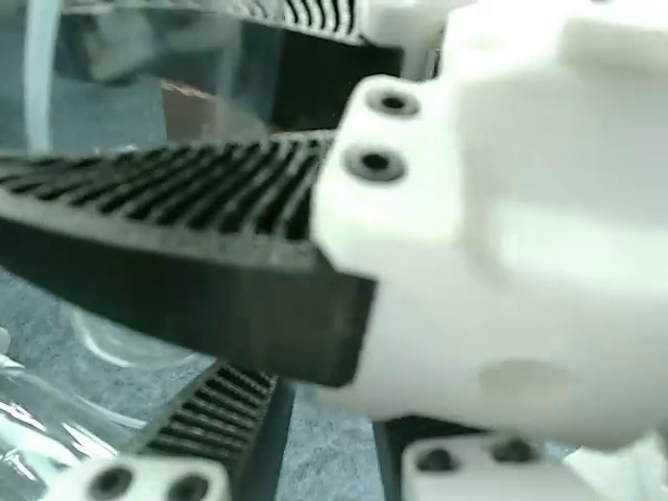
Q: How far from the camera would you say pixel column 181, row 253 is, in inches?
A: Approx. 1.9 inches.
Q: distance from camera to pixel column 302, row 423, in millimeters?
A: Approx. 205 millimeters.
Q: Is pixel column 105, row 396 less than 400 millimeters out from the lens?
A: Yes.
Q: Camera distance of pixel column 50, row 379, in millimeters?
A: Approx. 198 millimeters.
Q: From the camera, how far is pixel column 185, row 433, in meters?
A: Approx. 0.085 meters.
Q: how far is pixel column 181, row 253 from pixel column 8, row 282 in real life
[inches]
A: Approx. 8.8 inches.
